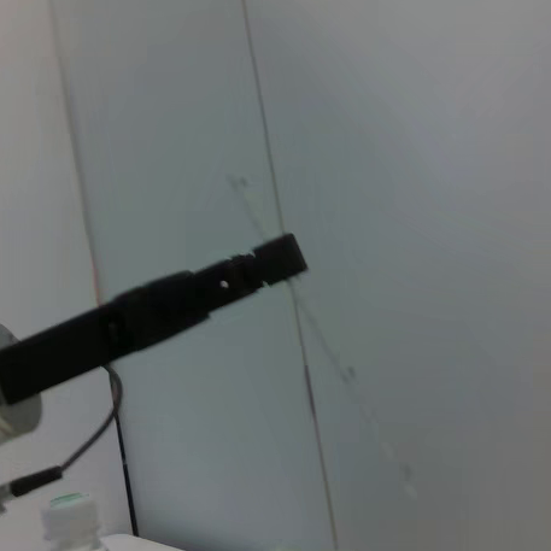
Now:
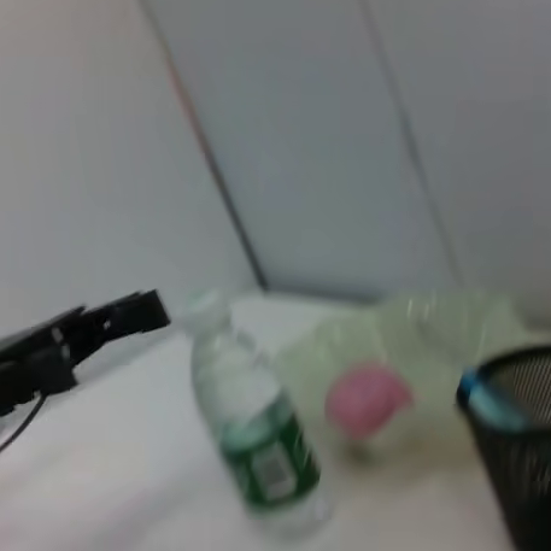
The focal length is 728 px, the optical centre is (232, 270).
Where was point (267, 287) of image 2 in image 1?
[139, 530]
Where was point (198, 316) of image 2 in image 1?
[65, 517]
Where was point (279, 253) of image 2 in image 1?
[160, 492]
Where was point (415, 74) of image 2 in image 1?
[321, 332]
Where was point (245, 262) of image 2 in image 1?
[122, 497]
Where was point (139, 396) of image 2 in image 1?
out of view
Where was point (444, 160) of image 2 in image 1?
[337, 418]
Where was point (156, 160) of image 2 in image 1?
hidden
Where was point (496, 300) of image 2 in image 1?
out of view
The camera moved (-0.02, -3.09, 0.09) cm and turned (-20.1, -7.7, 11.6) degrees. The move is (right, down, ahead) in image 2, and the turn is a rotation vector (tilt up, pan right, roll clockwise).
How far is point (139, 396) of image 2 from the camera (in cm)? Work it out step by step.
Match in image 1: out of view, so can't triangulate
Depth by eye ≈ 82.8 cm
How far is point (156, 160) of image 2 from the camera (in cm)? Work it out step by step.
Match in image 1: hidden, so can't triangulate
Depth by eye ≈ 95.5 cm
